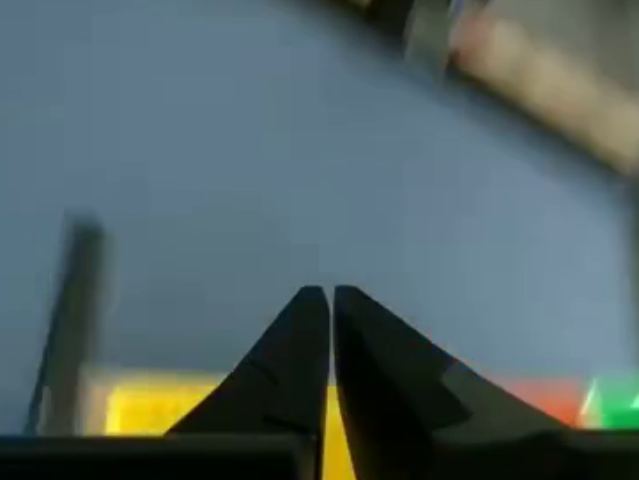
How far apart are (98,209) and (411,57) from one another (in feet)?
1.159

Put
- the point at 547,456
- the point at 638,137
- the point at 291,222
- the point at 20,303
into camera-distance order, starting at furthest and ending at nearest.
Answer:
the point at 638,137 → the point at 291,222 → the point at 20,303 → the point at 547,456

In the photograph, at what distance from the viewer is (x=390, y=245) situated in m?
0.432

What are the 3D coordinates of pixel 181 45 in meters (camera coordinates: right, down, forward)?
(-0.111, -0.156, 0.452)

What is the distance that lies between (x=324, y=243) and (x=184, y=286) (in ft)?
0.350

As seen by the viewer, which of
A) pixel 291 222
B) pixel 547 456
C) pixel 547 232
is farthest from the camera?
pixel 547 232

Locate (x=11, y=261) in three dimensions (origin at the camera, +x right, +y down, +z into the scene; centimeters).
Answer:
(-17.4, 1.2, 31.6)

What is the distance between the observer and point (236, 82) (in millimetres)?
455

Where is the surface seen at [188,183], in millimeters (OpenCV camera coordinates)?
(-90, -39, 389)

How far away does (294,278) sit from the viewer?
1.263ft

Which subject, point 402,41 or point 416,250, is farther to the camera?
point 402,41

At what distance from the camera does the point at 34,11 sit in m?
0.410

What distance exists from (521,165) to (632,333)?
0.566ft

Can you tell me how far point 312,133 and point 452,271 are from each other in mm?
153

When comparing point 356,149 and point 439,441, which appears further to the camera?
point 356,149

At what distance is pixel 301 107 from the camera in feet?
1.544

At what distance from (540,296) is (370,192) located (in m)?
0.159

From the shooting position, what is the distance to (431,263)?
1.444 feet

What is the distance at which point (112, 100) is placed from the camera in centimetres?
39.8

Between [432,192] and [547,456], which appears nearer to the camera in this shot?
[547,456]

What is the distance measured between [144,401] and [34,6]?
31.6cm

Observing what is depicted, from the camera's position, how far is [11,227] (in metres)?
0.325

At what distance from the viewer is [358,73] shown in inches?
20.57
